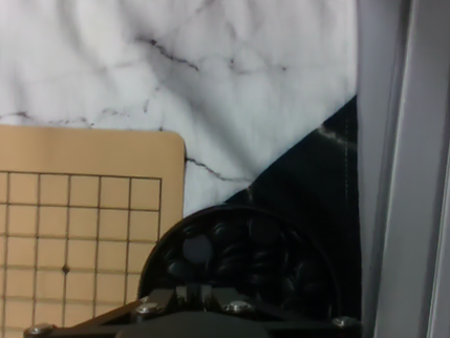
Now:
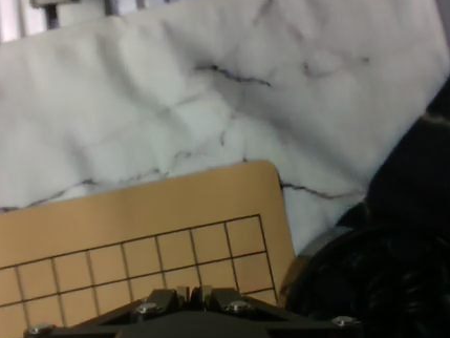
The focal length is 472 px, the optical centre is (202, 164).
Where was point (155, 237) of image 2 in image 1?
[69, 176]
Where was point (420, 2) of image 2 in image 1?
[344, 29]
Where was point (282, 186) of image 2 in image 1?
[186, 159]
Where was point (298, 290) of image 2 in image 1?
[164, 244]
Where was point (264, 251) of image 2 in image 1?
[158, 210]
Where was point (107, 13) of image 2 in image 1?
out of view
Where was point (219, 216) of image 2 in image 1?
[128, 172]
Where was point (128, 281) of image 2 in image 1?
[38, 207]
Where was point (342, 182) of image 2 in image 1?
[236, 168]
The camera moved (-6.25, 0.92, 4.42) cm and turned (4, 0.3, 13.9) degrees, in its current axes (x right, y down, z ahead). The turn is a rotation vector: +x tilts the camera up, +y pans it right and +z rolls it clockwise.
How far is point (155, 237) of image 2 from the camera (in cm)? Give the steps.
Same point in image 1: (69, 176)
Lens distortion: small
With the camera's turn undone = (69, 176) rotated by (-4, -0.3, -13.9) degrees = (76, 241)
Shift in x = 76 - 155 = -79 px
Pixels from centre = 76 - 202 = -126 px
Depth = (focal length · move right - pixels from centre · move ahead) / shift = (472 · (-6.25) - (-126) · 4.42) / (-79) = (-2950 - (-556.92)) / (-79) = -2393.08 / (-79) = 30.3 cm
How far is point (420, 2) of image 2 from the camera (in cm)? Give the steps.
Same point in image 1: (344, 29)
Lens distortion: small
With the camera's turn undone = (344, 29) rotated by (-4, -0.3, -13.9) degrees = (307, 35)
Shift in x = 307 - 420 = -113 px
Pixels from centre = 307 - 202 = 105 px
Depth = (focal length · move right - pixels from centre · move ahead) / shift = (472 · (-6.25) - 105 · 4.42) / (-113) = (-2950 - 464.1) / (-113) = -3414.1 / (-113) = 30.2 cm
